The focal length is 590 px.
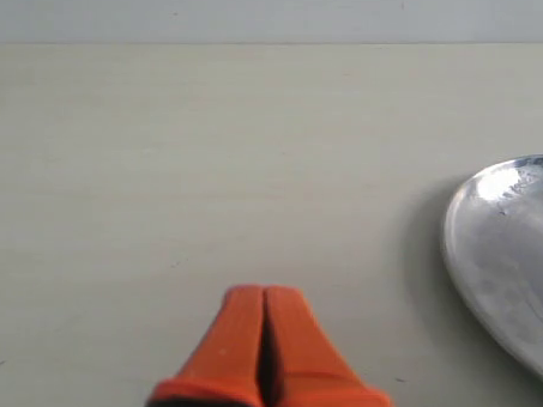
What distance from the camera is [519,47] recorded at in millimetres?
674

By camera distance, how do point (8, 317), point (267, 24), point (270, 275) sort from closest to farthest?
1. point (8, 317)
2. point (270, 275)
3. point (267, 24)

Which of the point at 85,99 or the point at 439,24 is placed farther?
the point at 439,24

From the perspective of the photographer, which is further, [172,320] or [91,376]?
[172,320]

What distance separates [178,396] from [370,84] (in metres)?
0.540

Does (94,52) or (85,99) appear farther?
(94,52)

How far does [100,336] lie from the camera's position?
1.063 ft

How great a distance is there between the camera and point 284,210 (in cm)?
41.9

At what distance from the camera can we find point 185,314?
0.340m

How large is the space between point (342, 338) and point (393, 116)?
26.5 centimetres

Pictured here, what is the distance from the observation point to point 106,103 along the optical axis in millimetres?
529

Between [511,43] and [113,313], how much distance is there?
561mm

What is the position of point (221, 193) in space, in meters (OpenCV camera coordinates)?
(-0.037, -0.008, 0.431)

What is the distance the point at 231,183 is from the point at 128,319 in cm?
14.2

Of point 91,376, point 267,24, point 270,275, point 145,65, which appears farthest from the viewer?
point 267,24

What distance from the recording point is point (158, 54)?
61.7 cm

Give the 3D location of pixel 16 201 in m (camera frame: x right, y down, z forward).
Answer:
(-0.178, -0.001, 0.412)

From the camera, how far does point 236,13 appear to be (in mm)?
629

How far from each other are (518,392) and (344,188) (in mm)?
185

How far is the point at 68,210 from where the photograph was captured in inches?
16.06

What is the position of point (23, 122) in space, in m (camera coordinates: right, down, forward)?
(-0.210, -0.069, 0.496)

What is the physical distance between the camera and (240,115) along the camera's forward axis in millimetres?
525

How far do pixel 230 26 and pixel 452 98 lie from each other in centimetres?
24.7
